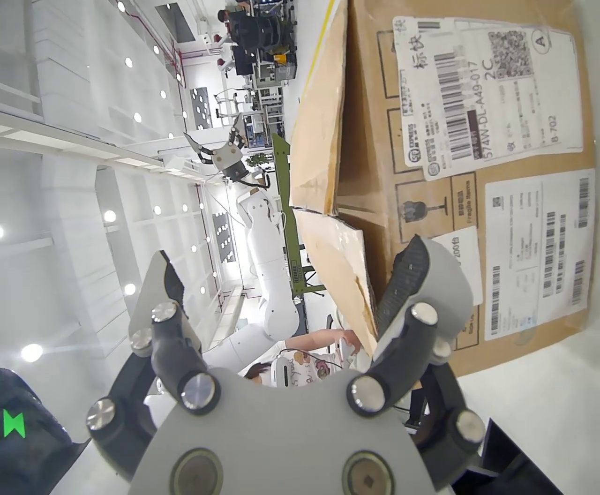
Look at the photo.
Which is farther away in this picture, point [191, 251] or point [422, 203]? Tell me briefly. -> From the camera's viewpoint, the farther of point [191, 251] and point [422, 203] is point [191, 251].
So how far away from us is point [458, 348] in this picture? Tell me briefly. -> The camera sees point [458, 348] at a depth of 13.4 cm.
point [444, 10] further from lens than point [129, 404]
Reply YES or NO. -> YES.
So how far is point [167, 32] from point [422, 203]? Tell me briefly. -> Point [167, 32] and point [422, 203] sit about 881.5 cm from each other.
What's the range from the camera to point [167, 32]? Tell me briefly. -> The depth of point [167, 32] is 580.4 cm.
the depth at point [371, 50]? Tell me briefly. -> Point [371, 50] lies at roughly 10.6 cm from the camera.
